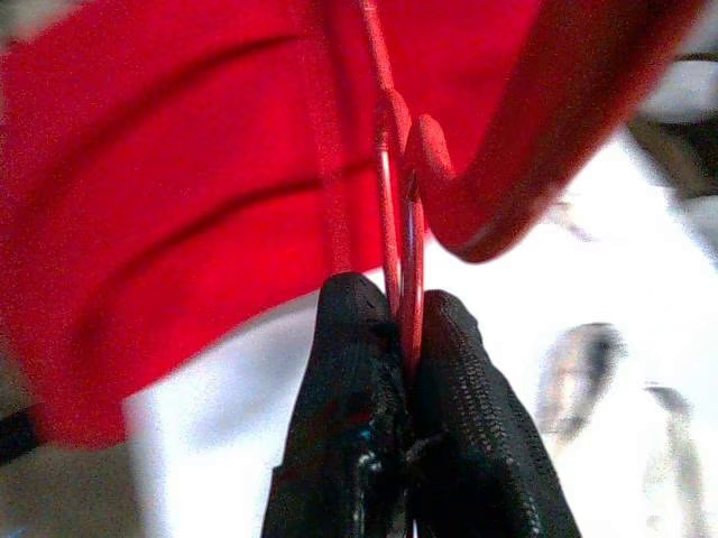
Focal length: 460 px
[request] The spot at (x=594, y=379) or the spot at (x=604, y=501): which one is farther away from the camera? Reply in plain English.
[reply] It would be the spot at (x=594, y=379).
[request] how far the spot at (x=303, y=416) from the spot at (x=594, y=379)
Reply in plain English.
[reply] 30.6 cm
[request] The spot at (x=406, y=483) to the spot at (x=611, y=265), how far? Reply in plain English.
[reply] ~45.3 cm
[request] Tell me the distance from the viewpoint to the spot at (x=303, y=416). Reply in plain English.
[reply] Roughly 6.1 cm.
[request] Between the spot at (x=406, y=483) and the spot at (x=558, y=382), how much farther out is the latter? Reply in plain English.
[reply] Approximately 25.3 cm.
